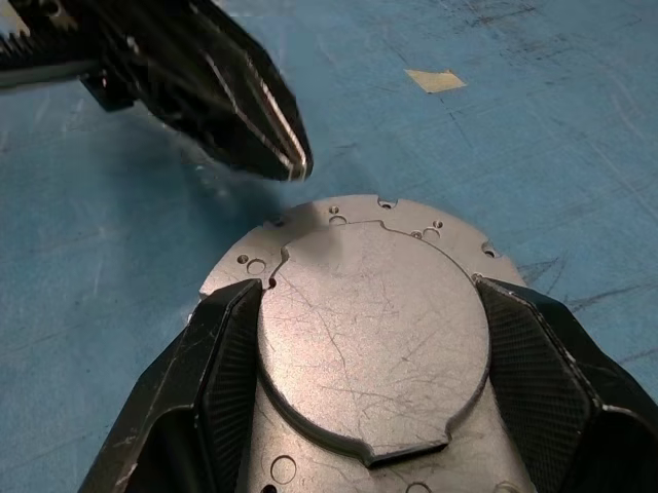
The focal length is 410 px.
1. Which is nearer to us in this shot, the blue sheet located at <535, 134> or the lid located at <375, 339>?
the lid
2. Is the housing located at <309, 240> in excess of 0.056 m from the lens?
yep
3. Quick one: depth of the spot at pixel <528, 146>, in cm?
19.2 cm
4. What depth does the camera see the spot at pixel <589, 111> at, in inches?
8.2 in
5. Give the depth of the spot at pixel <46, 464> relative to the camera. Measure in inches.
4.7 in
